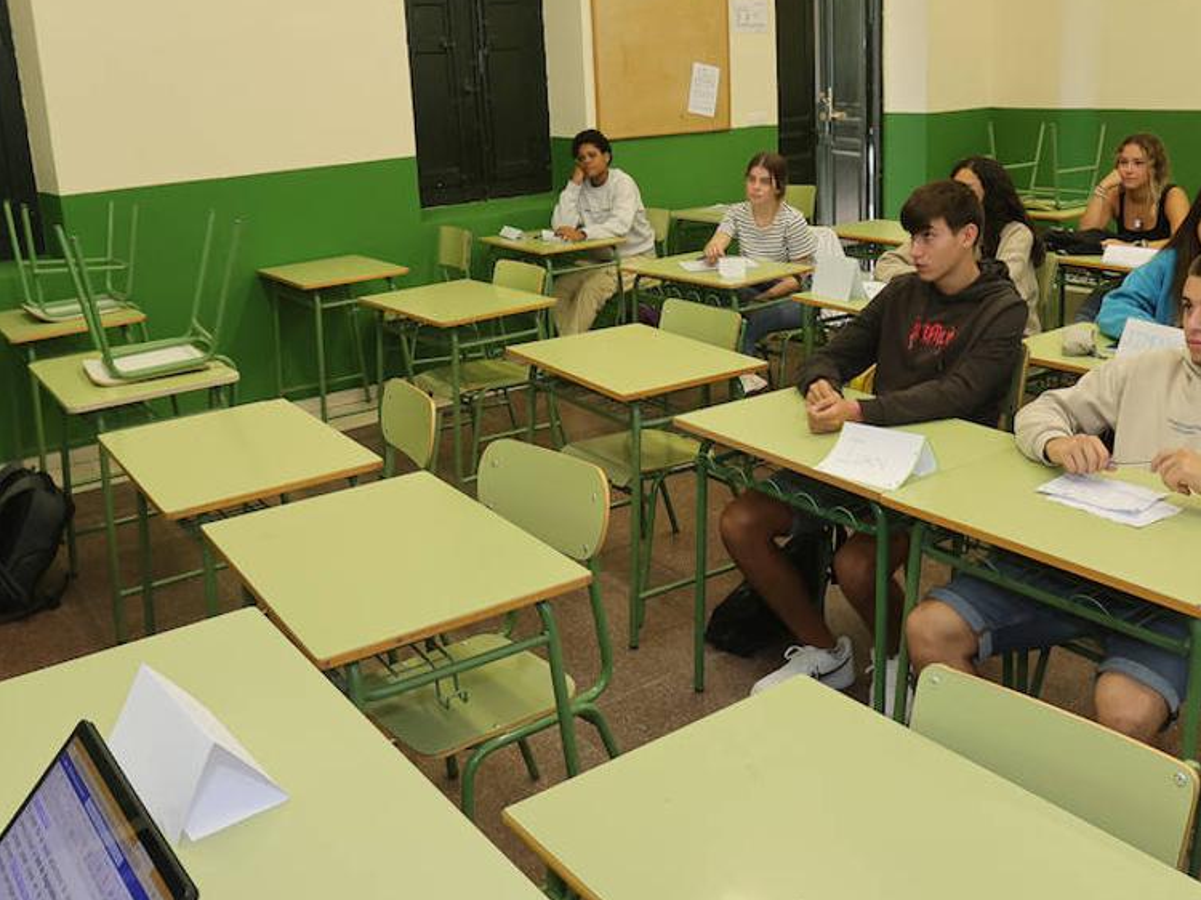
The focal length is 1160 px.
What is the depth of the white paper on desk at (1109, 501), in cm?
215.2
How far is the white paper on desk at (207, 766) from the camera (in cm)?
127.6
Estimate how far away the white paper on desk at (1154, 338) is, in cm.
273.8
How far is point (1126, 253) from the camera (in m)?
4.473
